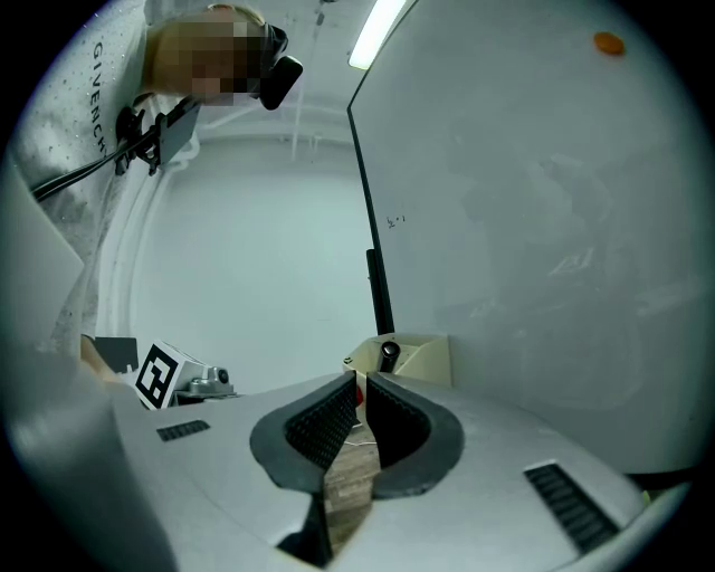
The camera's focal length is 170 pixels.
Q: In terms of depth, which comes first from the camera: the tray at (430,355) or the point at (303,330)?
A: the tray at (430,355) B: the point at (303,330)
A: A
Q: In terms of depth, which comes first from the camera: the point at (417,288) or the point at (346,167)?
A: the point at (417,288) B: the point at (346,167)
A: A
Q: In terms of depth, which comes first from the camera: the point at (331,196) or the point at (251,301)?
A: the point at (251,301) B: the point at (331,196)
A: A
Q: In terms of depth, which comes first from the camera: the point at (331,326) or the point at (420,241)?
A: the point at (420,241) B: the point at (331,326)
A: A
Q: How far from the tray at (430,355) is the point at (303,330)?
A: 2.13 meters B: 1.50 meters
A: B
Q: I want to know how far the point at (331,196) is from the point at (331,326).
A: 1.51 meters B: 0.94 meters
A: A
